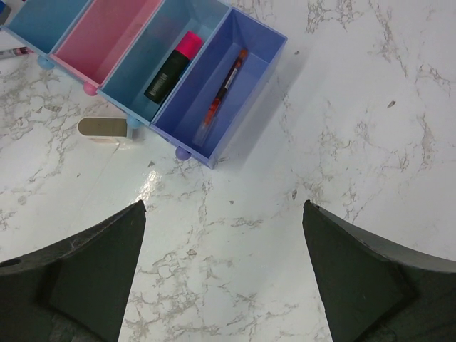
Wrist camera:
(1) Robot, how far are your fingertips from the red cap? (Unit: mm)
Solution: 292
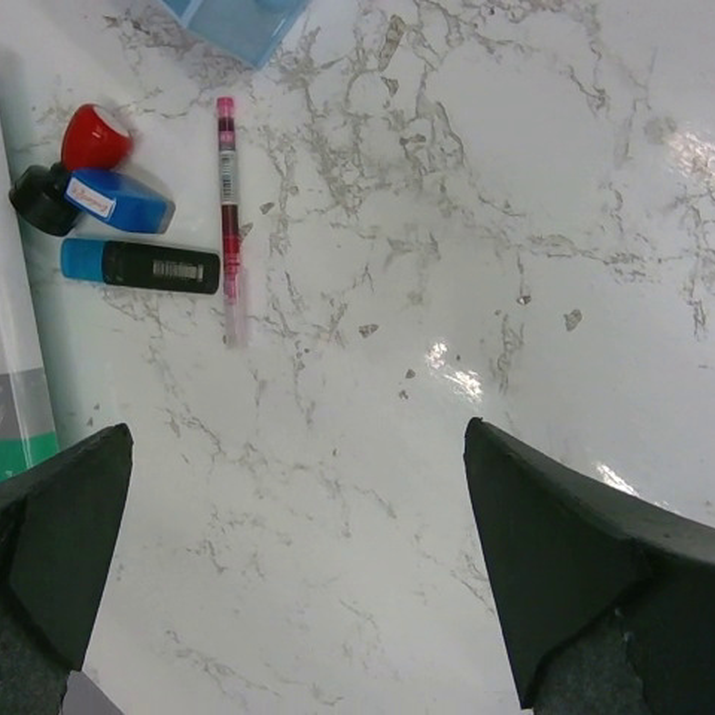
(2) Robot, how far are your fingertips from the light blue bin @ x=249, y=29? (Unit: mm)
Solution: 226
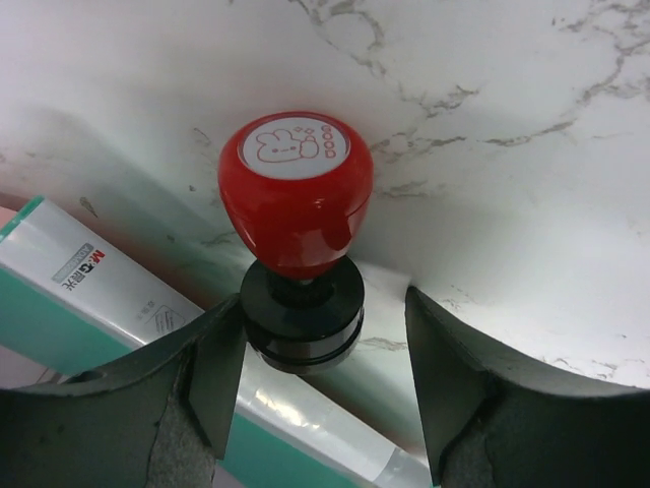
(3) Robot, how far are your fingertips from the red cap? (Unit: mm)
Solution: 72
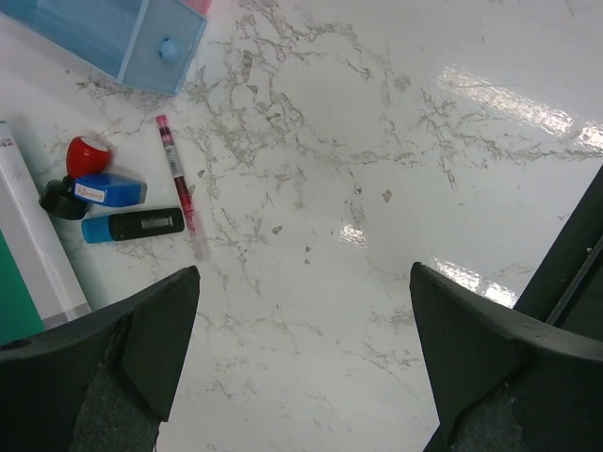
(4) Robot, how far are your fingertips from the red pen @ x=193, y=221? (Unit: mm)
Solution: 229
